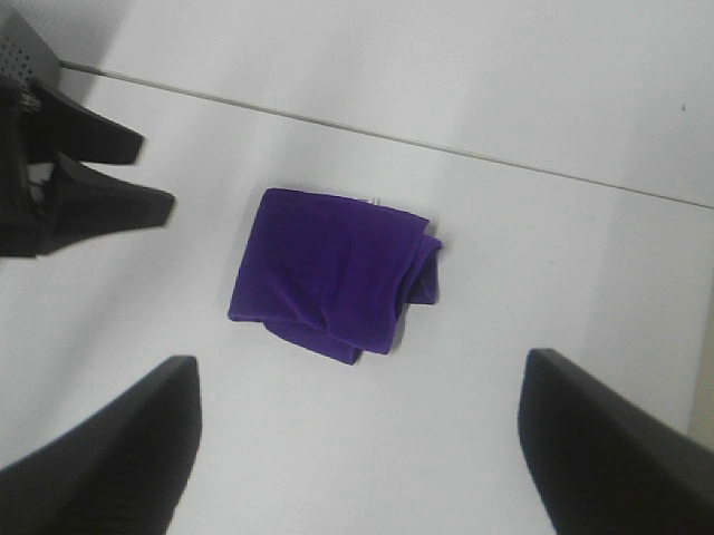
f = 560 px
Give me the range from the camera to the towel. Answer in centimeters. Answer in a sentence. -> Along the camera's viewing axis, the towel is 49.5 cm out.
